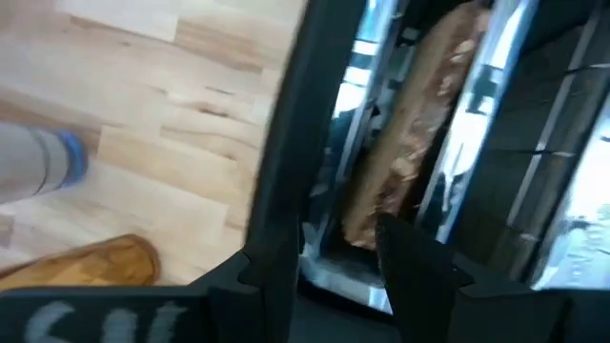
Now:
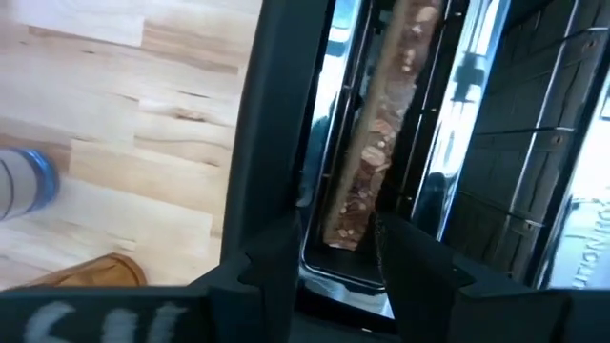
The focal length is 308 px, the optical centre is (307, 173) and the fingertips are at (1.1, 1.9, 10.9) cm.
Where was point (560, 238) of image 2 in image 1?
[551, 252]
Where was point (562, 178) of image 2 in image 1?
[556, 199]
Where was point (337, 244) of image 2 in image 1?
[359, 243]
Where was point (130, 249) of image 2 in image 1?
[148, 231]
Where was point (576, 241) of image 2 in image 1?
[565, 258]
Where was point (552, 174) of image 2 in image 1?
[548, 195]
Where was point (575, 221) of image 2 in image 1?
[569, 239]
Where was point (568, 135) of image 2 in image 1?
[566, 160]
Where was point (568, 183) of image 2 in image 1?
[561, 204]
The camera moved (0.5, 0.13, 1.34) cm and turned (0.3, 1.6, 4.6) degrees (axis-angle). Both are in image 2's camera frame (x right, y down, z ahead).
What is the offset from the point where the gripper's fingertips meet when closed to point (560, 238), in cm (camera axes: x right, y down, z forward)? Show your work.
Same point in image 1: (551, 252)
Lens distortion: small
Corrected for the turn = (551, 252) rotated by (-0.3, -1.6, -4.6) degrees = (543, 233)
Shift in x = 543 − 560 = -17 px
Pixels from centre = 543 − 307 = 236 px
Depth = (focal length × move right − pixels from centre × move ahead) / shift = (308 × 0.5 − 236 × 1.34) / (-17) = (154 − 316.24) / (-17) = -162.24 / (-17) = 9.5 cm
Right of the camera ≈ 8.0 cm
Down from the camera ≈ 2.0 cm
From the fingertips = (right, down, depth) − fingertips = (8.0, 2.0, 9.5) − (1.1, 1.9, 10.9) = (6.9, 0.1, -1.4) cm
Between the fingers? no
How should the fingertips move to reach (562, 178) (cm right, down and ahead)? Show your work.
Same point in image 1: (556, 199)
Lens distortion: small
Corrected for the turn = (556, 199) rotated by (-0.3, -1.6, -4.6) degrees = (543, 181)
Shift in x = 543 − 562 = -19 px
Pixels from centre = 543 − 307 = 236 px
Depth = (focal length × move right − pixels from centre × move ahead) / shift = (308 × 0.5 − 236 × 1.34) / (-19) = (154 − 316.24) / (-19) = -162.24 / (-19) = 8.5 cm
Right of the camera = (x − centre x) × depth / focal length = (562 − 307) × 8.5 / 308 = 7.0 cm
Down from the camera = (y − centre y) × depth / focal length = (178 − 173) × 8.5 / 308 = 0.1 cm
From the fingertips = (right, down, depth) − fingertips = (7.0, 0.1, 8.5) − (1.1, 1.9, 10.9) = (5.9, -1.8, -2.4) cm
Between the fingers? no
